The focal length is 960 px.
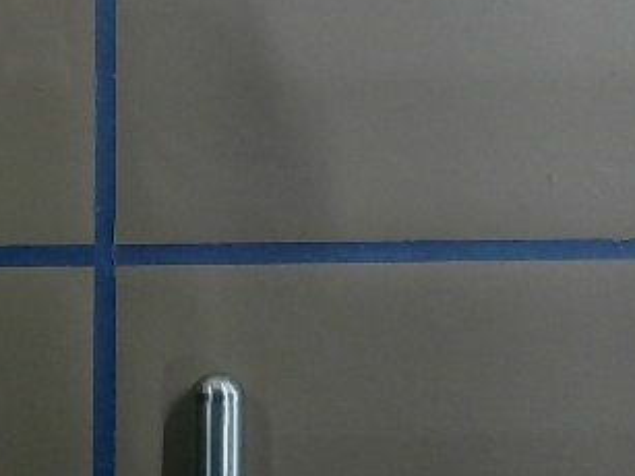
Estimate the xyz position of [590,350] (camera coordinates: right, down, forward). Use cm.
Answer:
(12.2, 5.0, 44.8)

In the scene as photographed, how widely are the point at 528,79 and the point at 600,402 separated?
0.493 feet

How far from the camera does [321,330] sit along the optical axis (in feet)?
1.431

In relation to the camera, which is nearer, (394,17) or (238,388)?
(238,388)

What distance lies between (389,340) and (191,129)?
0.132 m

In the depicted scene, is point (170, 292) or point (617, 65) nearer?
point (170, 292)

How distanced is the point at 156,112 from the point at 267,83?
5.3 centimetres

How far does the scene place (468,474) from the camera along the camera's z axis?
0.437 m

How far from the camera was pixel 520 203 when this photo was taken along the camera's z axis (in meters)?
0.450

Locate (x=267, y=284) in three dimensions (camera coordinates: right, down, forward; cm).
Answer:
(-2.3, 2.1, 43.5)

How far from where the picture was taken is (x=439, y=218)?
44.6 cm

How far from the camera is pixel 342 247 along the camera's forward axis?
44.1 cm

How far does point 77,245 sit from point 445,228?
168mm

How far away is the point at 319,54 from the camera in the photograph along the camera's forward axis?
447 millimetres

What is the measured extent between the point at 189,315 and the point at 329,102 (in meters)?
0.117

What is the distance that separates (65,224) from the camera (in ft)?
1.406

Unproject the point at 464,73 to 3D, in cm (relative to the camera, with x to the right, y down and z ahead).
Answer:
(6.8, -7.7, 45.3)

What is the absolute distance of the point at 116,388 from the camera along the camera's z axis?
0.424 m

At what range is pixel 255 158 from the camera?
44.0 centimetres

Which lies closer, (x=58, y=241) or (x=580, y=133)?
(x=58, y=241)

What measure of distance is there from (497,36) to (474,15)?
1.4 centimetres
